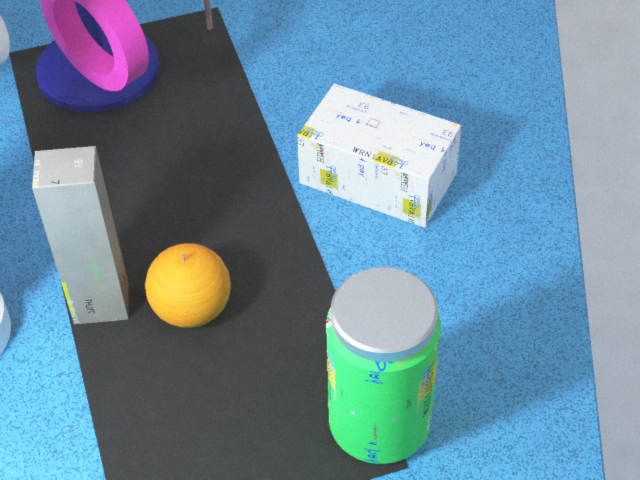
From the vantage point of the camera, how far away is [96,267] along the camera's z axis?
3.116ft

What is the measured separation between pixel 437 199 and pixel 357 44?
0.784 feet

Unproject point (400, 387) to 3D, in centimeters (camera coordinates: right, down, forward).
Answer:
(5.7, 10.4, 82.8)

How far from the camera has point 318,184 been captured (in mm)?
1094

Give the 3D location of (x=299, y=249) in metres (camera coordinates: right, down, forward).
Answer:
(-0.018, 0.009, 1.054)

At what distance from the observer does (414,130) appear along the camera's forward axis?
105.7 cm

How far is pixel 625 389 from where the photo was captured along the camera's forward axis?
1.833 metres

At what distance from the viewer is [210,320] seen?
0.983 m

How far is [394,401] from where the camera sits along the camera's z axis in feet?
2.757

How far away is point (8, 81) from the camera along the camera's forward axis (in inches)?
47.46

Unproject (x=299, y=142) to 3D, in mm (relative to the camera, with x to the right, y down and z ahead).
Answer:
(-19, -88, 1063)

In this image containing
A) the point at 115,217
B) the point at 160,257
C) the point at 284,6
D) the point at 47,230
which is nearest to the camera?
the point at 47,230

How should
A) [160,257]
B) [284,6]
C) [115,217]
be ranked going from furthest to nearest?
[284,6], [115,217], [160,257]

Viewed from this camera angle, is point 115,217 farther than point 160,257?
Yes

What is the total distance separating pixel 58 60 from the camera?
120.2 cm

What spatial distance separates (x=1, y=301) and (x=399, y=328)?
0.366 m

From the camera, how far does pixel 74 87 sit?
1176 mm

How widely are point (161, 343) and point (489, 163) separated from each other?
0.358 meters

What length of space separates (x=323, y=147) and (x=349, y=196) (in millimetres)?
59

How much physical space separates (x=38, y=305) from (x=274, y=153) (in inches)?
10.56

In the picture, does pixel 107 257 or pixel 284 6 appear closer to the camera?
pixel 107 257

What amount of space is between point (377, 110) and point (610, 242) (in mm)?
1055

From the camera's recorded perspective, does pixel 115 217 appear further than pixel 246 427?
Yes
